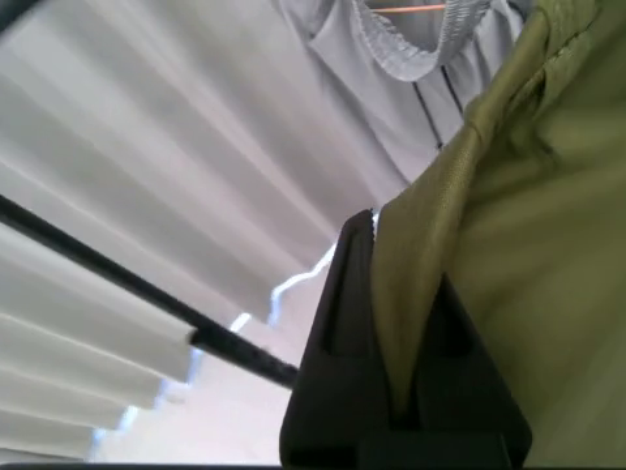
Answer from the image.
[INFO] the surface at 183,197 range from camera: 119.9 cm
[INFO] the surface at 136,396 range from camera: 157.3 cm
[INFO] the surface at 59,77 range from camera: 92.0 cm
